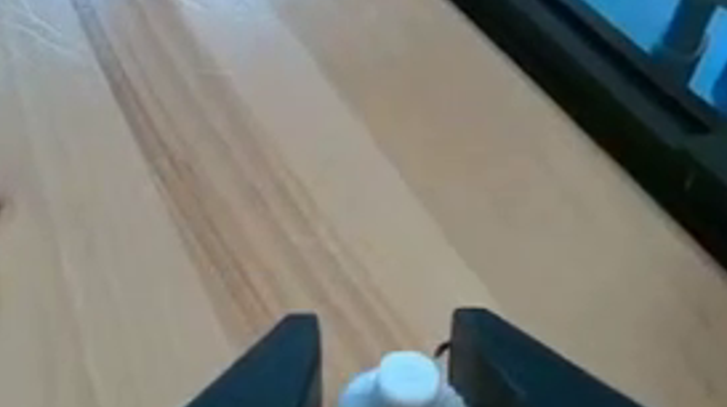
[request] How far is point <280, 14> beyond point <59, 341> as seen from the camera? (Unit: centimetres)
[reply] It's 8.6 cm deeper.
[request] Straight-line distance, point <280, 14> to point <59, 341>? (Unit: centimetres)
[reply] Around 12.0 cm, point to point.
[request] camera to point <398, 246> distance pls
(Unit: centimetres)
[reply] That's 18.1 cm.
